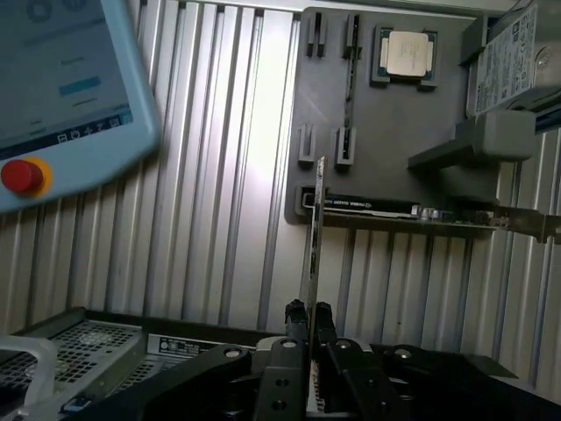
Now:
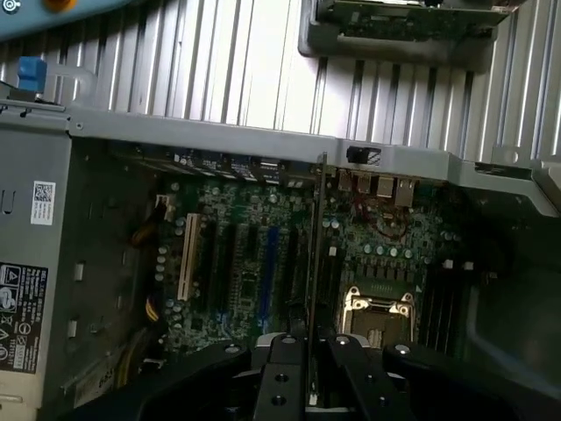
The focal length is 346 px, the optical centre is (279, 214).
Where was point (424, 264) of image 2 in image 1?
out of view
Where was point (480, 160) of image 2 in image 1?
[480, 333]
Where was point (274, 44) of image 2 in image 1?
[260, 209]
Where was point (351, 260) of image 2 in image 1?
out of view
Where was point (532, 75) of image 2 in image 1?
[537, 242]
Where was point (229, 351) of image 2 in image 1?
on the gripper
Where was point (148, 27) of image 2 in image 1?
[127, 195]
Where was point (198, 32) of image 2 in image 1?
[179, 197]
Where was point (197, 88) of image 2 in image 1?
[179, 257]
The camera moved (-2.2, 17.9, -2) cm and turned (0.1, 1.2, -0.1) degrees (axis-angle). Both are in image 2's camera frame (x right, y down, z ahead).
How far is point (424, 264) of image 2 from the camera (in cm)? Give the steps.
Match in image 1: out of view, so can't triangulate
Depth by eye ≈ 35.2 cm
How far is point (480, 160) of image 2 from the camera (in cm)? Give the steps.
Match in image 1: (480, 333)
Lens distortion: small
Without the rotation = (480, 333) rotated by (-0.1, -1.2, 0.1) degrees = (470, 333)
Disparity in y = 333 - 160 = 173 px
Pixels from centre = 333 - 214 = 119 px
Depth = (focal length * move down - pixels from centre * move ahead) / disparity = (346 * 17.9 - 119 * (-2)) / 173 = (6193.4 - (-238)) / 173 = 6431.4 / 173 = 37.2 cm
